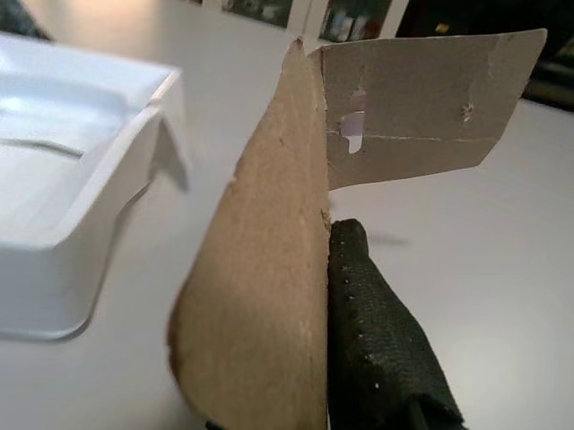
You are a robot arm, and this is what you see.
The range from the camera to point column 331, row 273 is 2.9 in.
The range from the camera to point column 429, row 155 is 5.3 in.
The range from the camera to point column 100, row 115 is 7.2 in.
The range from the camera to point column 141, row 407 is 3.6 in.
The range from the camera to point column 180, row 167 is 7.2 in.
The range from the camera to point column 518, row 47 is 4.1 in.
